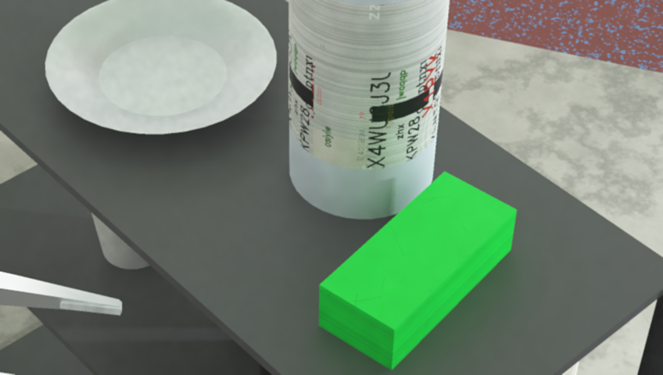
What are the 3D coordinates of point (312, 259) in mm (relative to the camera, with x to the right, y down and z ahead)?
(-11, 41, 808)

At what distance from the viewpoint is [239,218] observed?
0.831m

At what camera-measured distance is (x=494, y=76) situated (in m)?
1.508

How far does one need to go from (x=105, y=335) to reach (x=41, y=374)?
22.3 centimetres

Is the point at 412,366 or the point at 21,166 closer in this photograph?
the point at 412,366

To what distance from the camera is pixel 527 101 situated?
1479mm

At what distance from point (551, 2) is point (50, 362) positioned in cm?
163.8

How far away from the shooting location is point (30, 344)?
3.996 ft

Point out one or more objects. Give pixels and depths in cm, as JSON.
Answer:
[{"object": "block", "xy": [416, 269], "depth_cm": 75.8}]

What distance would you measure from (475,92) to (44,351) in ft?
1.772

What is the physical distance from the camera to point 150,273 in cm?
104.0

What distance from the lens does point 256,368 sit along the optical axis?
976mm

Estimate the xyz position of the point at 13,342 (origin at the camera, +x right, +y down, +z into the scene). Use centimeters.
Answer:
(-27.4, 13.4, 121.9)

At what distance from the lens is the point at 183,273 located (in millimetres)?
798

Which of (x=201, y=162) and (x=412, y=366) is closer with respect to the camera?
(x=412, y=366)

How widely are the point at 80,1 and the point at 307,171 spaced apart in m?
0.255

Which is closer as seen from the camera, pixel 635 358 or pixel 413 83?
pixel 413 83

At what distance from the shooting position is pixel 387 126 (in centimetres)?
78.5
